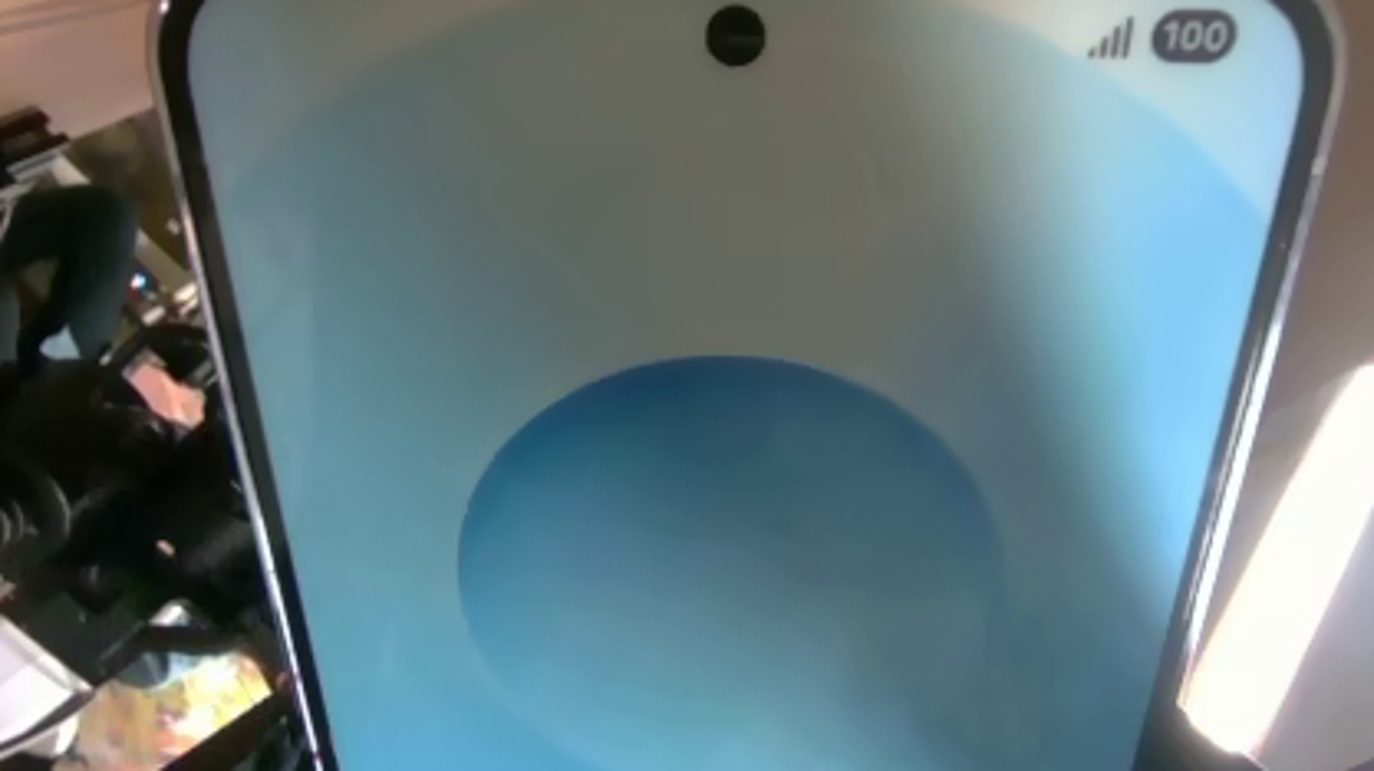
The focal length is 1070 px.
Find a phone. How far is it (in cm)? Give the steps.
Location: (743, 248)
Opposite edges: (242, 446), (1243, 446)
Span in the image = 1243 − 242 = 1001 px
Real span ≈ 7.1 cm
Depth = focal length × real span / span in the image = 1070 × 7.1 / 1001 = 7.6 cm
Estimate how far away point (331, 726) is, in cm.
8.8
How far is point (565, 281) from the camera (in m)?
0.071
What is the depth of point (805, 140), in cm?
6.7
